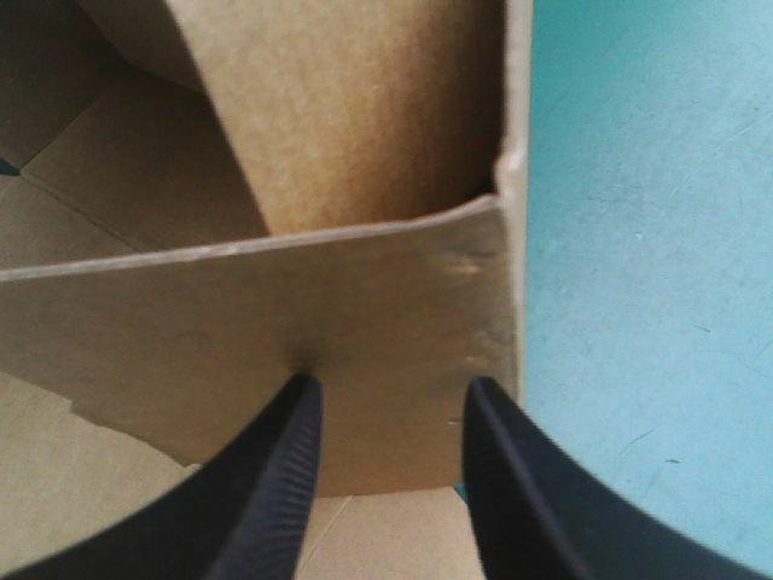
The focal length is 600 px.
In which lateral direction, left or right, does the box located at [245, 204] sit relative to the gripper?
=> left
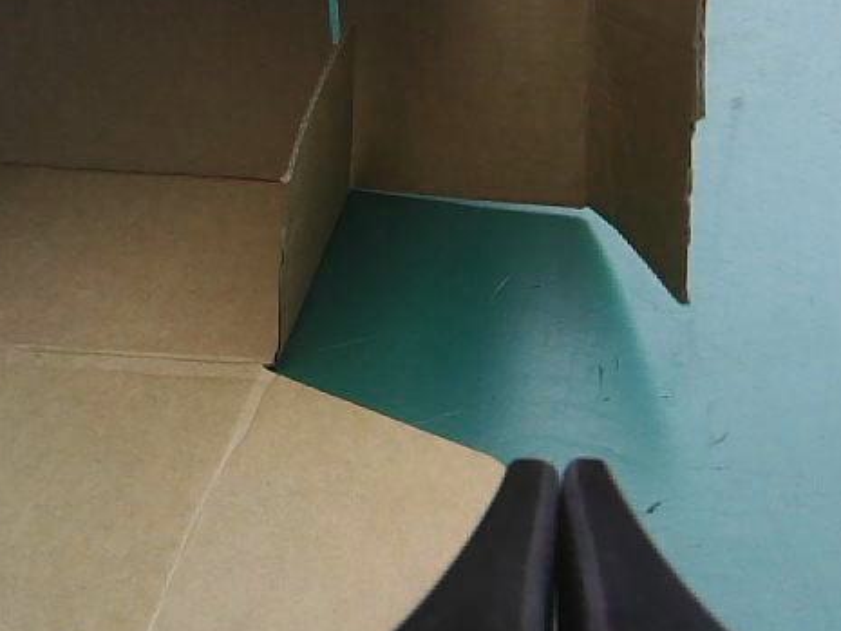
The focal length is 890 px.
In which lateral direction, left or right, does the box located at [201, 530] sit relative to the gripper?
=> left
